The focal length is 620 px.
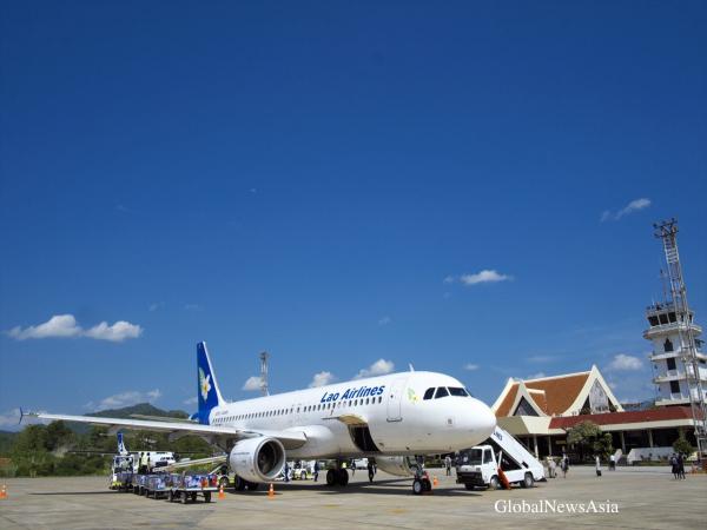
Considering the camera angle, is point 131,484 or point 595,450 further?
point 595,450

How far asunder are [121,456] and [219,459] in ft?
56.2

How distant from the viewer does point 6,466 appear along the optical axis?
238 ft

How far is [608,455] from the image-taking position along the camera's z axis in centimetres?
5475

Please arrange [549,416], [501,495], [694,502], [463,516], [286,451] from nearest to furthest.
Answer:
[463,516] < [694,502] < [501,495] < [286,451] < [549,416]

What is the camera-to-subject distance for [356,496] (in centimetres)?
2272

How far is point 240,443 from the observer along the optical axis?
26203mm

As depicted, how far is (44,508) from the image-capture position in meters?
21.3

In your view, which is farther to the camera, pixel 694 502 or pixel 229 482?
pixel 229 482

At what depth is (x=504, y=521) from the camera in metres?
14.0

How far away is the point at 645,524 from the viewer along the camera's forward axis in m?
13.0

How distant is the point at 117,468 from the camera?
4053 cm

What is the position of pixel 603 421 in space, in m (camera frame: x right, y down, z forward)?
(23.69, 14.77, 59.03)

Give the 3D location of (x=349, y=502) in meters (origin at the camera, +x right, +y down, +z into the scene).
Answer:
(-0.13, 7.72, 20.28)

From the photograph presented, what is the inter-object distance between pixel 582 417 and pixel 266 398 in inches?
1528

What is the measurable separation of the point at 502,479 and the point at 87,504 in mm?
15618

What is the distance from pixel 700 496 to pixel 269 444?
15964 mm

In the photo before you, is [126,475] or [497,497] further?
[126,475]

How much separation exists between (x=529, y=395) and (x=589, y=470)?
70.3ft

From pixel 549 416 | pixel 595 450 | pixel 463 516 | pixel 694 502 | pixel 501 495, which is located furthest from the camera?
pixel 549 416

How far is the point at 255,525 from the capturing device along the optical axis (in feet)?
47.1

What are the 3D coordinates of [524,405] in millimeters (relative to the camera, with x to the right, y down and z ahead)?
(18497, 15192, 67312)

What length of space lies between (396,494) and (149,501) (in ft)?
30.5
